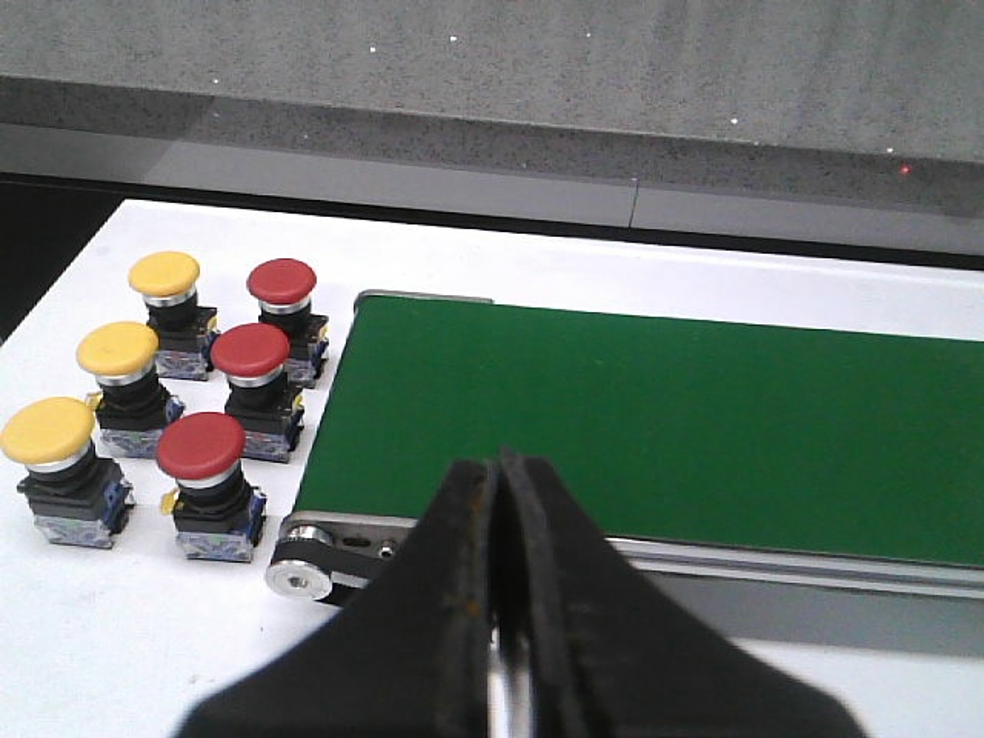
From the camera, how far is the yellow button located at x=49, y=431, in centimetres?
34.1 centimetres
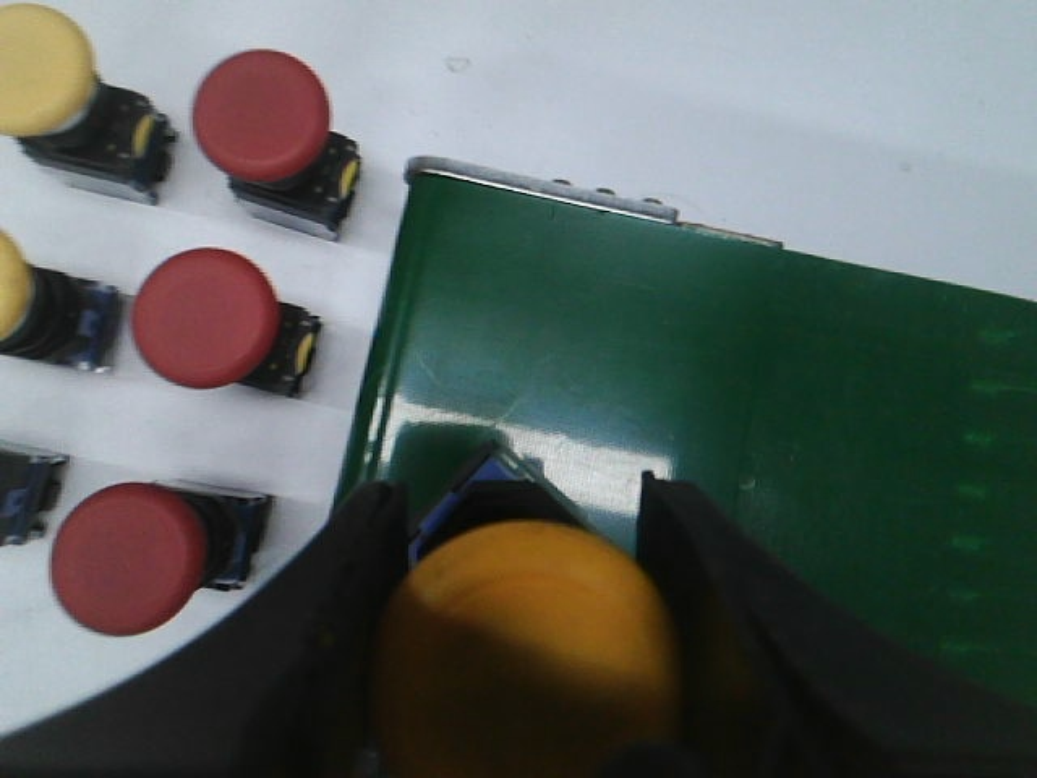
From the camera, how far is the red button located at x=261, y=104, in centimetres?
22.2 centimetres
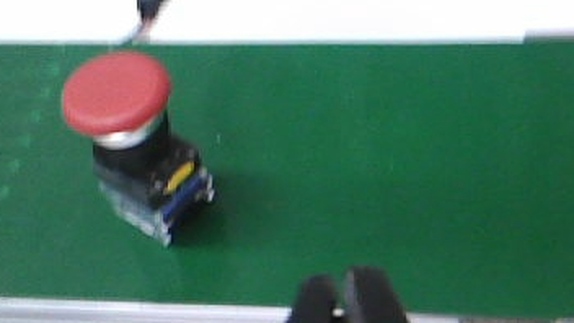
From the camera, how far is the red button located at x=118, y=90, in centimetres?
29.1 centimetres
